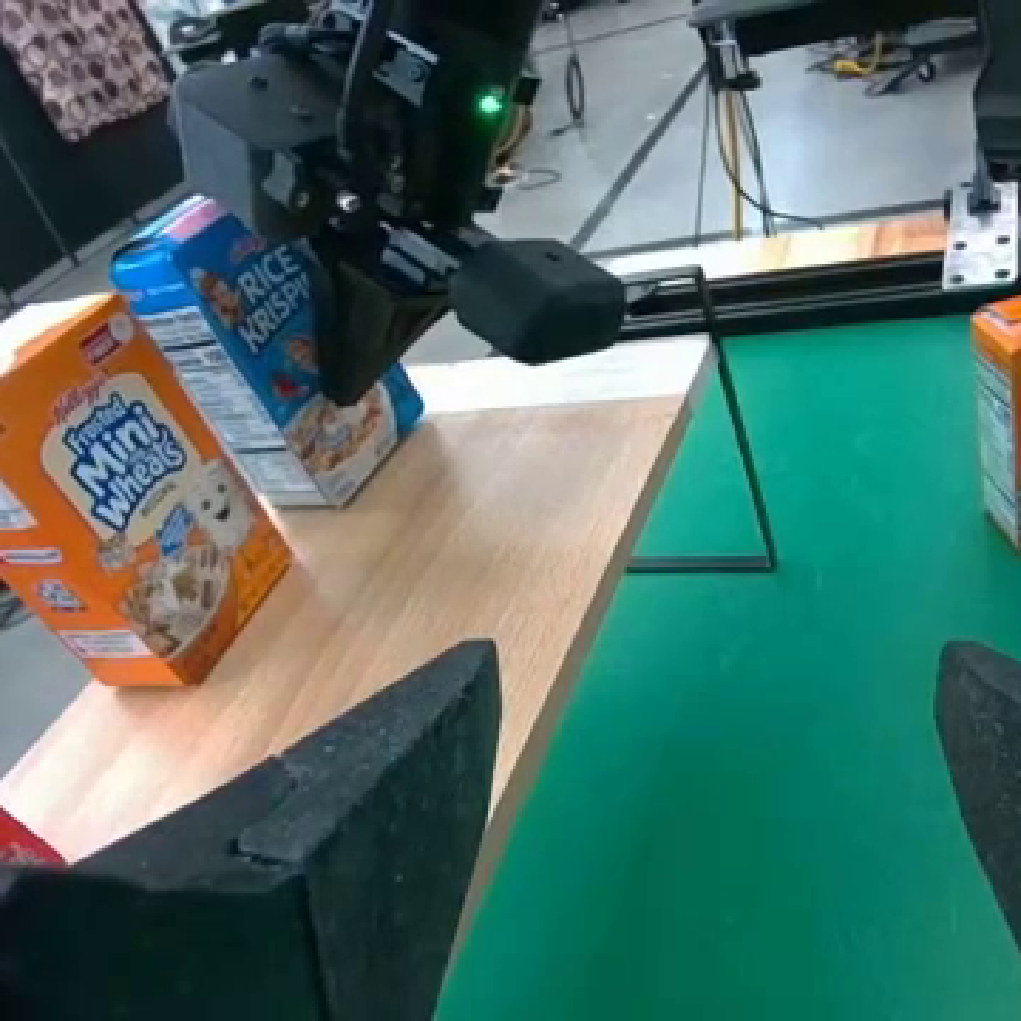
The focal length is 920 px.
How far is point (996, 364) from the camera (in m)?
0.41
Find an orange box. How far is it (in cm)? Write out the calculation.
Position in the image: (46, 438)
Edges: (6, 579), (192, 404)
Apparent size = sqrt((192 - 6)**2 + (579 - 404)**2) = 255 px
True size ~ 8.2 cm
Depth = focal length * true size / apparent size = 920 * 8.2 / 255 = 29.6 cm
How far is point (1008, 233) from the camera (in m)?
0.68
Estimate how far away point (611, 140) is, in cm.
408.3
